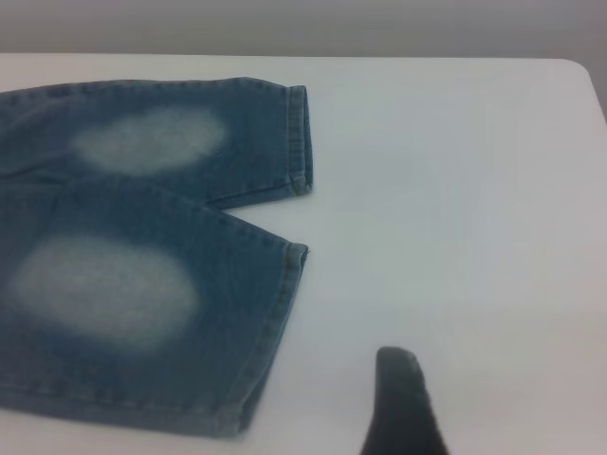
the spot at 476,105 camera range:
651 mm
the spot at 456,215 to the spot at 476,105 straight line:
169 mm
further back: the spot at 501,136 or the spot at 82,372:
The spot at 501,136
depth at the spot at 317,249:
533 mm
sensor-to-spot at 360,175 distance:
590 mm
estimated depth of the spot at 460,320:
480 mm
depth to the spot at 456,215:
551 mm
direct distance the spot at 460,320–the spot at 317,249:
140 mm
